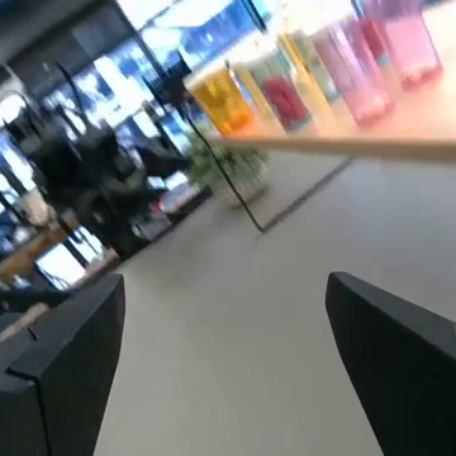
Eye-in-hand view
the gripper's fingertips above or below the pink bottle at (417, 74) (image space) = below
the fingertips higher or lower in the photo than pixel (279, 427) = higher
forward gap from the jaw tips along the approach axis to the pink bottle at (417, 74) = 15.1 cm
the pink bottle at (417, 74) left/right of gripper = right
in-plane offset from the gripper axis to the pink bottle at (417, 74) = 11.3 cm right and 5.4 cm up
